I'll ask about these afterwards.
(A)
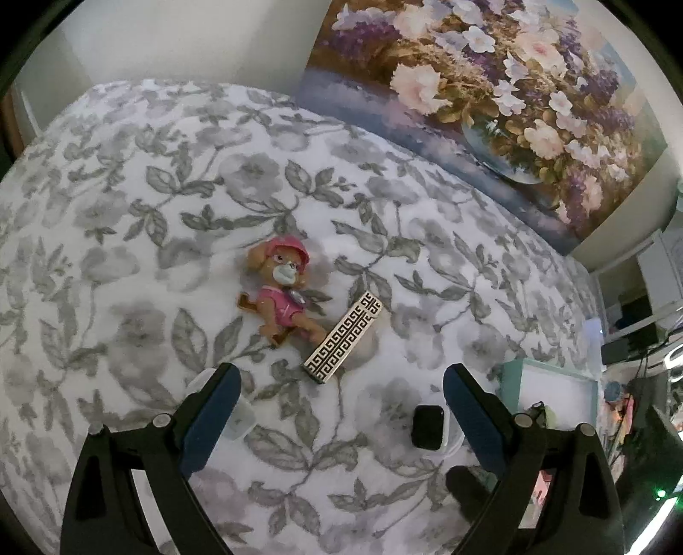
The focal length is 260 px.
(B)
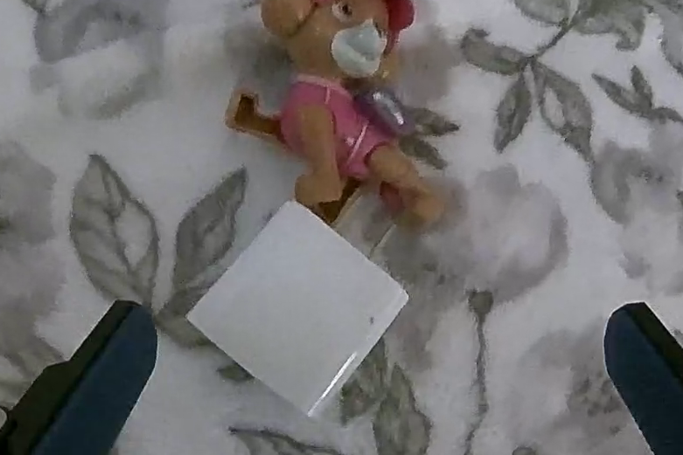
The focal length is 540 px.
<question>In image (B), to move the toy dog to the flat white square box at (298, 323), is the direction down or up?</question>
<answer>down</answer>
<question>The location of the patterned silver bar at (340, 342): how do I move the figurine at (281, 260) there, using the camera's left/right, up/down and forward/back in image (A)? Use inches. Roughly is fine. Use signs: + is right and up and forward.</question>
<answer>[+2, -2, +0]</answer>
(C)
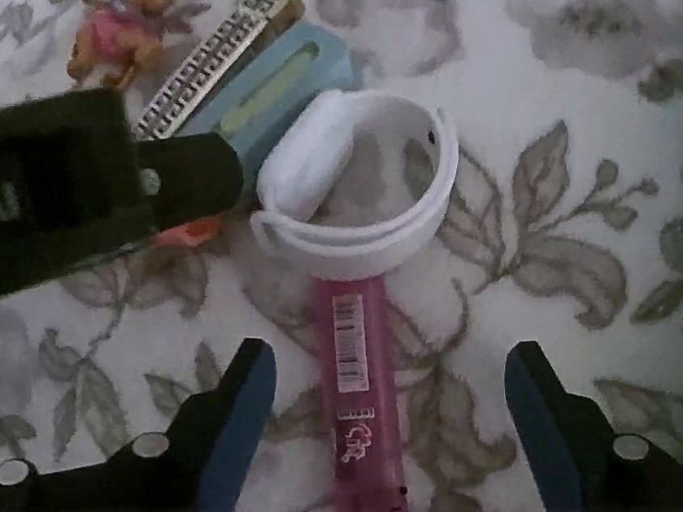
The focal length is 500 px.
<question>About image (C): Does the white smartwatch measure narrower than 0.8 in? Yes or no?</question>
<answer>no</answer>
